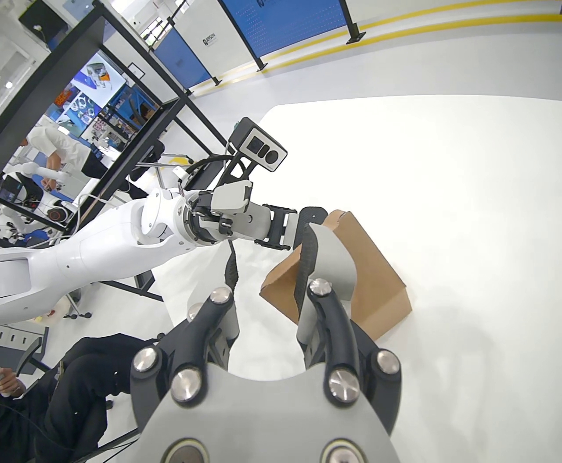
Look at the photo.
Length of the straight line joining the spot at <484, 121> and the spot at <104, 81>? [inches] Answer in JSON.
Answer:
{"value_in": 137.1}
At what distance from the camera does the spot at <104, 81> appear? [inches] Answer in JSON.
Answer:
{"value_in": 92.0}
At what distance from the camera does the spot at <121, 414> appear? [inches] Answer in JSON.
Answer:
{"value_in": 39.3}
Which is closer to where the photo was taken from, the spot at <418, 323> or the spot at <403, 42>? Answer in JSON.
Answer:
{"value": "spot at <418, 323>"}
